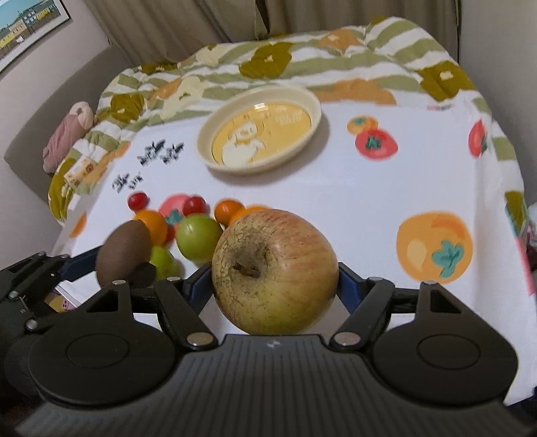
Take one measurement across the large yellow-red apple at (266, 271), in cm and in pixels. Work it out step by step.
Physical span ≈ 6.0 cm
Edge pixels: (211, 271), (338, 271)
Apparent span = 338 - 211 = 127 px
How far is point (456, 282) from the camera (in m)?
0.186
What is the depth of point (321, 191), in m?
0.293
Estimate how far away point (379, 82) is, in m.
0.638
